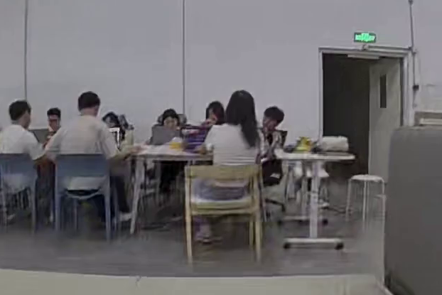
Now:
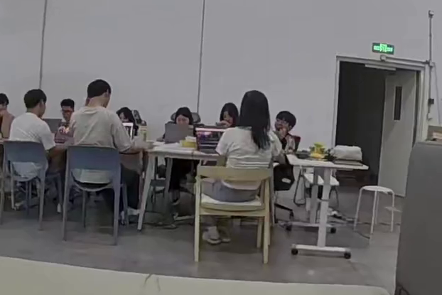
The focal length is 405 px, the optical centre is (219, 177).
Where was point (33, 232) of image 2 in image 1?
[27, 243]
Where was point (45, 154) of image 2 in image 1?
[33, 164]
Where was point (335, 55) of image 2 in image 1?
[317, 47]
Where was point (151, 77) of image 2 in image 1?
[137, 82]
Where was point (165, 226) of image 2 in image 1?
[158, 228]
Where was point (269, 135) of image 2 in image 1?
[258, 132]
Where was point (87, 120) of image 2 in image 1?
[74, 128]
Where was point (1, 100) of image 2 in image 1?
out of view
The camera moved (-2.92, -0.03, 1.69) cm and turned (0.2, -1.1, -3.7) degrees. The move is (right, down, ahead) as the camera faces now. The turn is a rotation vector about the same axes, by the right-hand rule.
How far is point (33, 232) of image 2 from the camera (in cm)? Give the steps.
Match in image 1: (27, 243)
Lens distortion: too large to triangulate
Depth by eye ≈ 324.8 cm
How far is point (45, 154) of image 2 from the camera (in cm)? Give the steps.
Match in image 1: (33, 164)
Lens distortion: too large to triangulate
Depth by eye ≈ 334.3 cm
